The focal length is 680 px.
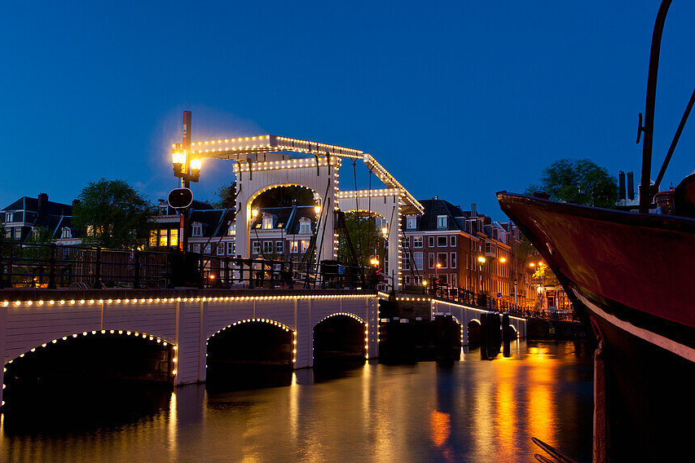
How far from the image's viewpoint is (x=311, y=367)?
21.9m

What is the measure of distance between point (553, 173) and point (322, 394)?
37598mm

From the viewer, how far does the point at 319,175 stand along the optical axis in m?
23.0

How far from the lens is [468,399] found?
15.1 meters

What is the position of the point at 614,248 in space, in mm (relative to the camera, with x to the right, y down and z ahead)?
(1513, 94, 3831)

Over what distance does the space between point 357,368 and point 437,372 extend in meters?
2.76

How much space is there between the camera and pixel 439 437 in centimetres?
1058

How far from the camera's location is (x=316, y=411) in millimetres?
13165

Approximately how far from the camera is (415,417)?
12560 mm

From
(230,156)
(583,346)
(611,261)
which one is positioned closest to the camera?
(611,261)

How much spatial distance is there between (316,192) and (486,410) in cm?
1150

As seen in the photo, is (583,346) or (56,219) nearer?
(583,346)

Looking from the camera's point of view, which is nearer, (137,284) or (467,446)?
(467,446)

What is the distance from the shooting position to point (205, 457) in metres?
9.05

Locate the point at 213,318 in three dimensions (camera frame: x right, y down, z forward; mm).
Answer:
(-3306, 2133, 16779)

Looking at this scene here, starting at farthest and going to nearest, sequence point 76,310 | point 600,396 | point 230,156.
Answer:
point 230,156 > point 76,310 > point 600,396

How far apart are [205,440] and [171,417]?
2.21 m

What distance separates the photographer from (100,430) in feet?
36.0

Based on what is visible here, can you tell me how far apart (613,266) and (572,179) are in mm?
46722

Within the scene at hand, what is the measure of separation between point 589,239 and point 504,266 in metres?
76.5

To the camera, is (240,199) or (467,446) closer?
(467,446)

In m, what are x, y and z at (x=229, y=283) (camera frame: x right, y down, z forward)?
(-3.42, 1.50, 19.75)

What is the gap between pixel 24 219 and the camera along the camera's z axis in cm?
6676
